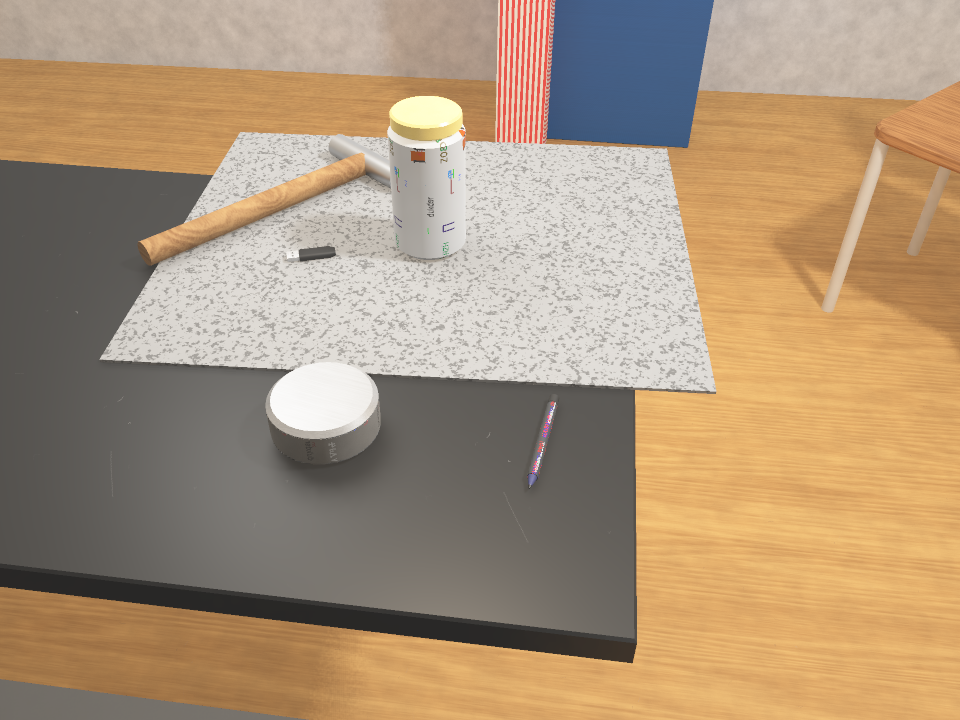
1 metre: is the can at (323, 413) farther than that from the camera?
A. No B. Yes
Answer: A.
I'd like the distance from the camera to the jar at (428, 176).
A. 0.793 metres B. 0.396 metres
Answer: A.
Compare the spot at (433, 179) with the spot at (538, 473): which one is closer to the camera?
A. the spot at (433, 179) B. the spot at (538, 473)
Answer: B.
